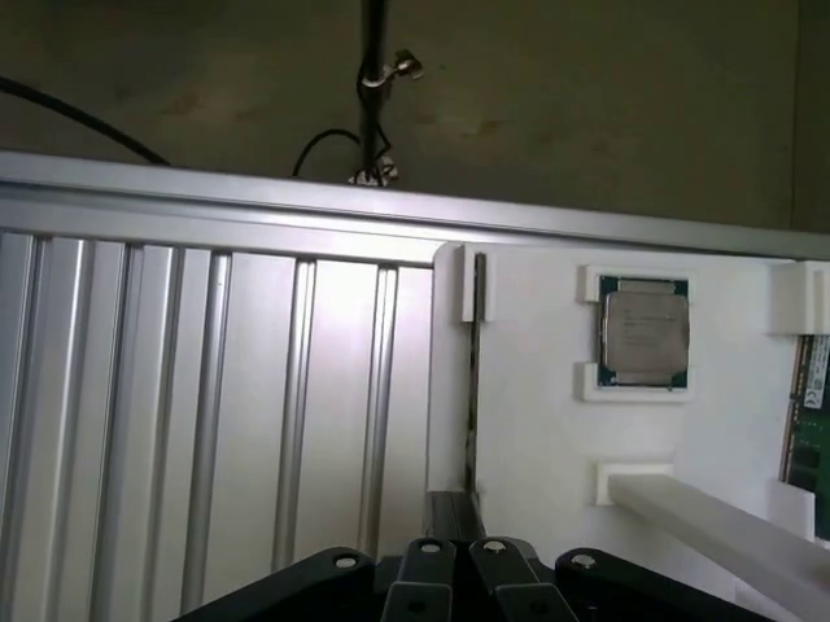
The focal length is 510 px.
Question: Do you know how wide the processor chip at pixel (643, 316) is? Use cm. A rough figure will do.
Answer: approx. 4 cm

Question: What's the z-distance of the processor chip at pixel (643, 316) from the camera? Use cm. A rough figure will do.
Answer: approx. 24 cm

